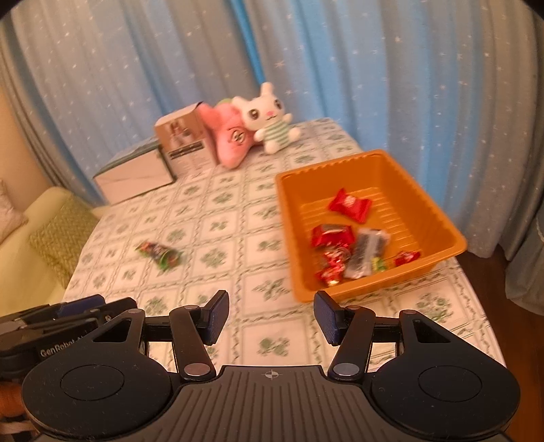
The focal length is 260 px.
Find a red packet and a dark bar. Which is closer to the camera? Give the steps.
Red packet: pixel (350, 205), depth ≈ 39.7 cm
Dark bar: pixel (366, 251), depth ≈ 32.7 cm
Compare the depths: 32.7 < 39.7
Answer: dark bar
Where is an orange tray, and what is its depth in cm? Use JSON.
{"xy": [438, 217], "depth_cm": 27.6}
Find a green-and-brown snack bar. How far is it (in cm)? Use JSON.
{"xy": [159, 253], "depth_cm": 46.6}
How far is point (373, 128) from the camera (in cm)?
82.5
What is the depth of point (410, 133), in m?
0.769
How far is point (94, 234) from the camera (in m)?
0.639
